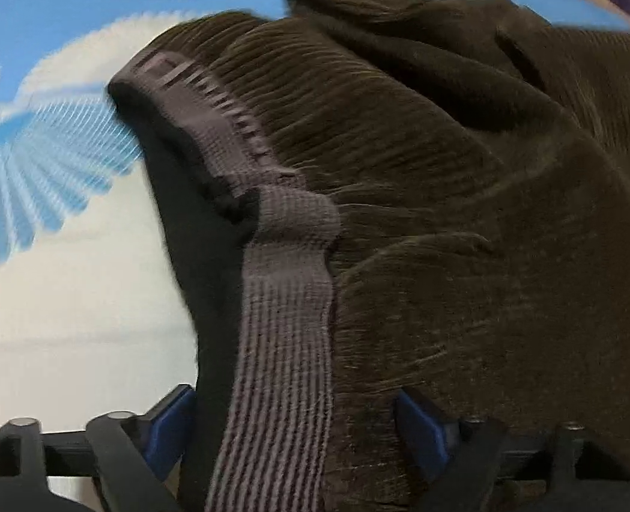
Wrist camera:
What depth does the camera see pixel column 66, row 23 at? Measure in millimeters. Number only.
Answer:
317
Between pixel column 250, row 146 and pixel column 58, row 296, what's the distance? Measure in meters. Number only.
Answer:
0.11
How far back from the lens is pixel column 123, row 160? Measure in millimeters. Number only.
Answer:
220
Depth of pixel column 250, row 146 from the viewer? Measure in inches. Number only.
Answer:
8
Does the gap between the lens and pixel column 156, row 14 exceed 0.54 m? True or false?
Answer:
false
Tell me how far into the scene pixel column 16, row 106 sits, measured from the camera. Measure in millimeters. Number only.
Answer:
243
